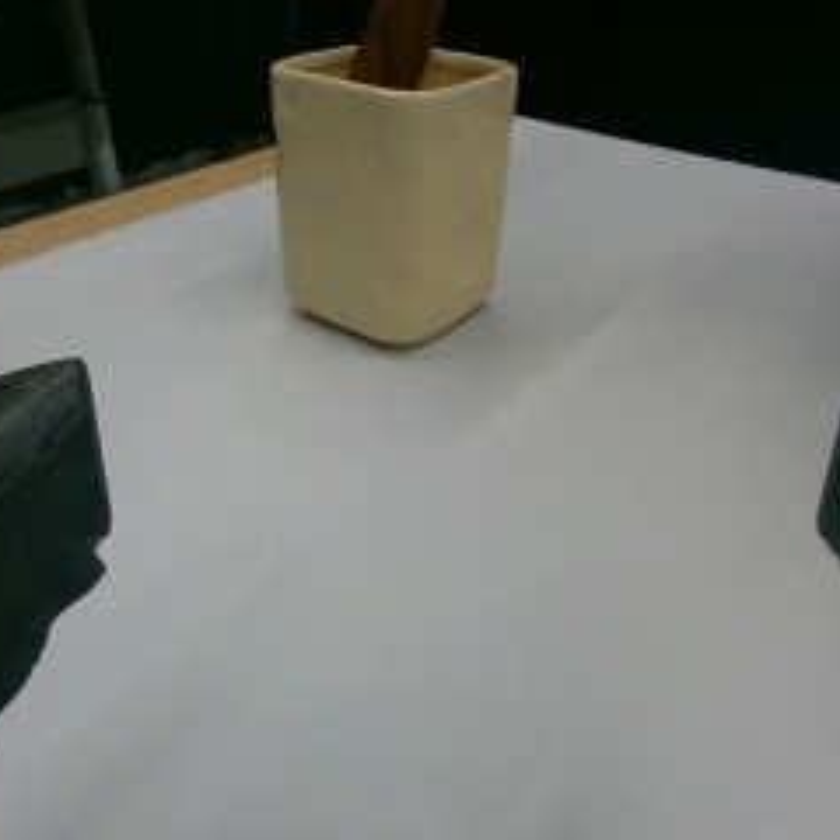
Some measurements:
need width of the cup near (390, 166)
Measure in millimeters. No need to be exact.

Approximately 96 mm.

Estimate the camera's range to the cup near (390, 166). Measure in millimeters. No need to be exact.

Approximately 288 mm.

